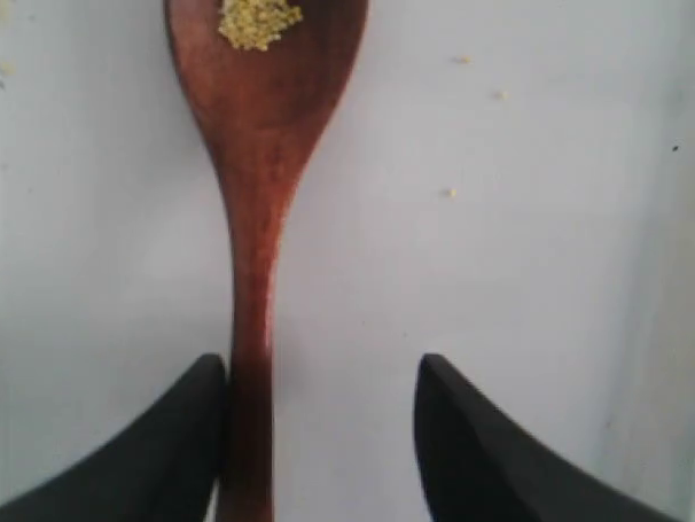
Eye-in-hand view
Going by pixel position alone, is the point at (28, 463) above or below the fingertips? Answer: below
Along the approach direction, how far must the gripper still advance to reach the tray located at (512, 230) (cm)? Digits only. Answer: 3.3
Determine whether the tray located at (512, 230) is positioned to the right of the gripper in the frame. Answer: yes
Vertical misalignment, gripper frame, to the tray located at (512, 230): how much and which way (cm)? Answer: up by 2.7
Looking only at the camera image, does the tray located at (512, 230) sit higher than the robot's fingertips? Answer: yes
